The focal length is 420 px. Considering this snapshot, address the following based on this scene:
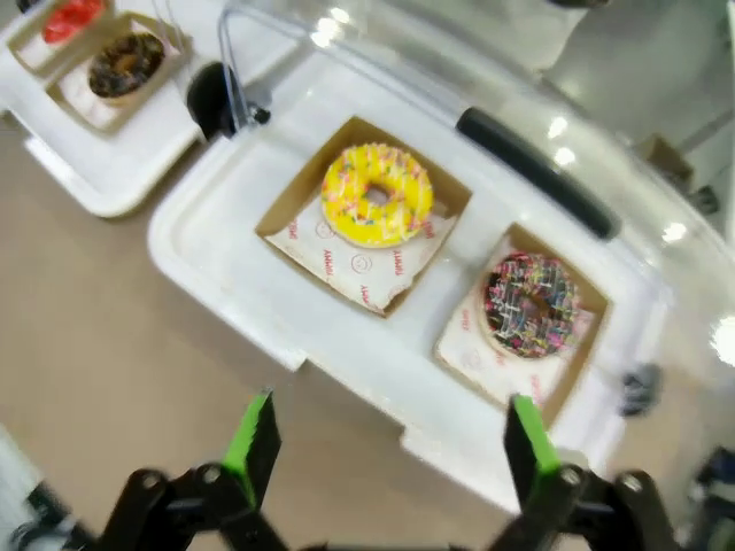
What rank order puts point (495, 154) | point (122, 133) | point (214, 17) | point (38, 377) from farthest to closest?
point (214, 17), point (122, 133), point (38, 377), point (495, 154)

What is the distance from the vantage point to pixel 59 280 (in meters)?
0.325

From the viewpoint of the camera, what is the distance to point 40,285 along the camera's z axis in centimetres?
32.1

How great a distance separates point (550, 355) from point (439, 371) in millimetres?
97

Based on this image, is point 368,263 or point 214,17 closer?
point 368,263

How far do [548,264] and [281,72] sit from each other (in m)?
0.313

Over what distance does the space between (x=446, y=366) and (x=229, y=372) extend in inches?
7.15

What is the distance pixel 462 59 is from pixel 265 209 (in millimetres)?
223

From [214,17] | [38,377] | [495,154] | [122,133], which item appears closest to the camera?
[495,154]

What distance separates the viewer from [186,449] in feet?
1.022

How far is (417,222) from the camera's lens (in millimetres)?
336

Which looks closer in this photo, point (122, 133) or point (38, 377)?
point (38, 377)

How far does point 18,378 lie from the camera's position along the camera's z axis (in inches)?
11.79

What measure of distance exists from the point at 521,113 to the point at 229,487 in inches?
7.42

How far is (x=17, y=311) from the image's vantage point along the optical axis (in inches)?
12.29

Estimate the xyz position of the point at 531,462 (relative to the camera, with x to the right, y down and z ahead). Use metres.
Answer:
(0.045, 0.048, 0.102)

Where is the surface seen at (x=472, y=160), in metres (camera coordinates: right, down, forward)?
(0.101, -0.122, 0.385)

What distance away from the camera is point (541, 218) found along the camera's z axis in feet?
1.253

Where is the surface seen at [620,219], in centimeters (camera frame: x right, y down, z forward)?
(12.1, -3.2, 17.4)

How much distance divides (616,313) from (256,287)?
34.2 centimetres

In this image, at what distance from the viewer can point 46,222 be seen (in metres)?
0.334

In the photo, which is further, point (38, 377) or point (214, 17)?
point (214, 17)

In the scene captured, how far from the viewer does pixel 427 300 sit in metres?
0.352
